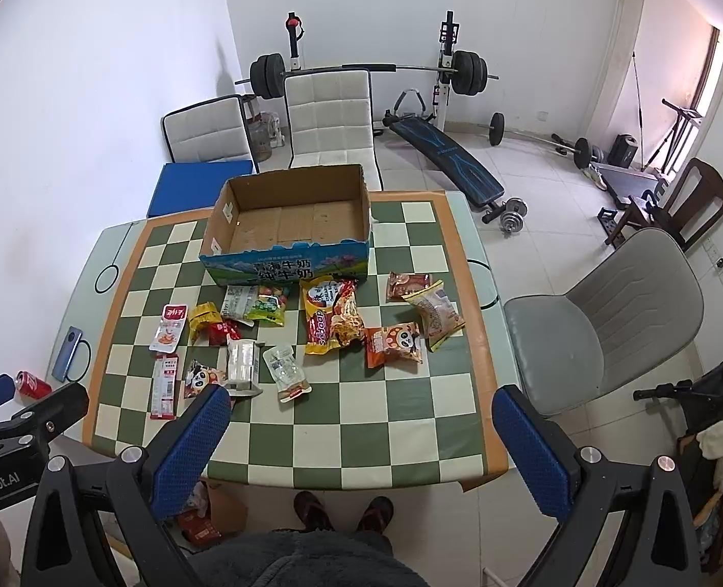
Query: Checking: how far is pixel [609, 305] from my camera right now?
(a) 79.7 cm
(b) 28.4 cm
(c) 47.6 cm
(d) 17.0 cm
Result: a
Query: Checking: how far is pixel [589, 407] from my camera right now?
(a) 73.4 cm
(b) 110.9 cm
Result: b
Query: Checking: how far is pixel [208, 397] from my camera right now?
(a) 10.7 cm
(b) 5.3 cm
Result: a
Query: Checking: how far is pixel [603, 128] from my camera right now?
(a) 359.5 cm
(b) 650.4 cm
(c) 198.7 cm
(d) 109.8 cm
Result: c
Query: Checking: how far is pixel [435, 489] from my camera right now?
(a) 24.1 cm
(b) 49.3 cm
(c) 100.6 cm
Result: c
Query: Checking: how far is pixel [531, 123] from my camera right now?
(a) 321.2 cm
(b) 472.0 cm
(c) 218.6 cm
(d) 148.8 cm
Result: c
